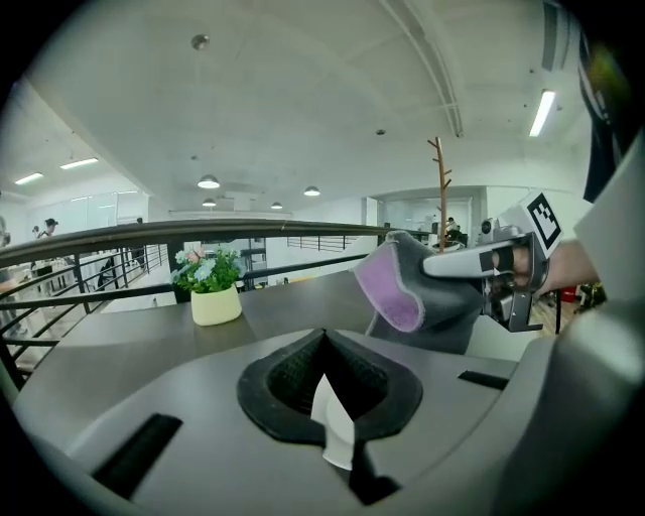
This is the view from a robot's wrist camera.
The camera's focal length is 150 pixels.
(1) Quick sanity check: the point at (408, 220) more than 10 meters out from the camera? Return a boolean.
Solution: false
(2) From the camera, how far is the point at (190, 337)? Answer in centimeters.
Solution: Approximately 24.4 centimeters.
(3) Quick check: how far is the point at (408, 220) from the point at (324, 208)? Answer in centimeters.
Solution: It comes to 338.5 centimeters.
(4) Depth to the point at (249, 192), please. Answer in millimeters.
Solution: 5808 millimeters from the camera.
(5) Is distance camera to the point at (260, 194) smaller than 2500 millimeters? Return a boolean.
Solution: false
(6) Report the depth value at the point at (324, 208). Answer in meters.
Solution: Looks like 6.090 meters.
